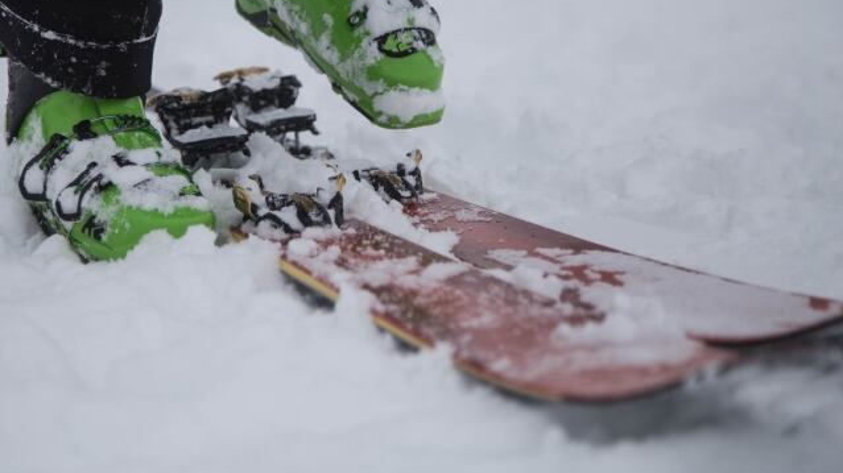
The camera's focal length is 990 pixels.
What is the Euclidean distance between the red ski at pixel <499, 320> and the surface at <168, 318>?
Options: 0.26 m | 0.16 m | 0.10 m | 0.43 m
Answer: 0.43 m
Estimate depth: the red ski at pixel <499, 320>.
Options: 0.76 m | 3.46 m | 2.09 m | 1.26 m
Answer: 1.26 m
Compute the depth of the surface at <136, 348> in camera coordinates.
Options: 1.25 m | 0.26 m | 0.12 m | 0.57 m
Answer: 1.25 m
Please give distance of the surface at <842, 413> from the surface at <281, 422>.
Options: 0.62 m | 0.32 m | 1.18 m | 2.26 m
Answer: 0.62 m
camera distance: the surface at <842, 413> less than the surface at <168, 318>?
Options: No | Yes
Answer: Yes
